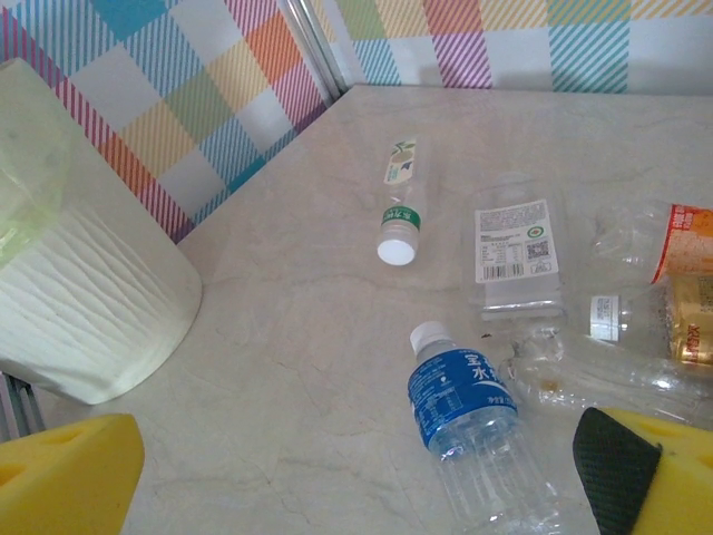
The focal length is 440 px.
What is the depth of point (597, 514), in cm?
8.6
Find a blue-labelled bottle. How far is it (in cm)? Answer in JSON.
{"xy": [498, 490], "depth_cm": 28.6}
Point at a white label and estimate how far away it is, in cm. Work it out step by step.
Pixel: (514, 234)
Edges: (476, 248), (552, 235)
Apparent span = sqrt((552 - 476)^2 + (248 - 235)^2) = 77 px
Physical span ≈ 5.8 cm
Depth = focal length * physical span / apparent span = 440 * 5.8 / 77 = 33.1 cm
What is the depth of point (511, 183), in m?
0.399
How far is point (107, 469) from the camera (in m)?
0.082
